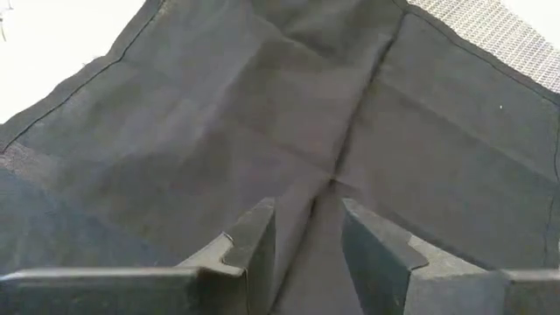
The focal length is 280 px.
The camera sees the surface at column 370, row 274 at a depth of 8 centimetres.
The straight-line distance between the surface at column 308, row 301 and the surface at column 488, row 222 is 19 centimetres.
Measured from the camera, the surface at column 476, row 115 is 30 centimetres away.
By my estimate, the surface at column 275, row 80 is 27 centimetres from the camera.
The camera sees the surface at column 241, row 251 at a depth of 6 centimetres.
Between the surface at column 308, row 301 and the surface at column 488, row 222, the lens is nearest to the surface at column 308, row 301.
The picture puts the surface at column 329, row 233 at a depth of 23 centimetres.
